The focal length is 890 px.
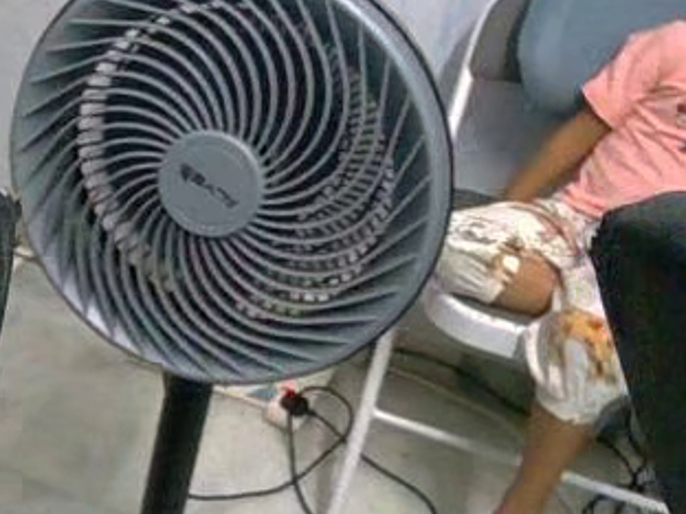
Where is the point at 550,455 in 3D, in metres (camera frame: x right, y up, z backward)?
(0.208, -0.202, -0.976)

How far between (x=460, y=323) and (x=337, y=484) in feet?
1.157

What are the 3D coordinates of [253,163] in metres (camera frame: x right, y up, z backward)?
(-0.051, 0.052, -0.499)

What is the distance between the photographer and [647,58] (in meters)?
1.080

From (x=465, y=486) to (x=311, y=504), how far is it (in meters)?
0.241

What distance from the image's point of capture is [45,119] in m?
0.513

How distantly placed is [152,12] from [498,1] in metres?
0.803

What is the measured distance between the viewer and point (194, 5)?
478mm

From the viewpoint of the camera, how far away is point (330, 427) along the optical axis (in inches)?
53.70

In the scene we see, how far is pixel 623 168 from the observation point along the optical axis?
107.9 centimetres

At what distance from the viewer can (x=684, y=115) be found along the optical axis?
1056mm

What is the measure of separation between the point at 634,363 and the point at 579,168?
1.063 meters

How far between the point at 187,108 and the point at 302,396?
93.8 cm

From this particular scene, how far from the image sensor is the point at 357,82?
1.584 ft

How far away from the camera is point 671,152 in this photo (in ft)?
3.485

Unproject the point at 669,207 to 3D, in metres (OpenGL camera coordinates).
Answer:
(0.034, 0.005, -0.098)

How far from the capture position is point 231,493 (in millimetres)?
1228

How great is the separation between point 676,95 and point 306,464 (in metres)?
0.687
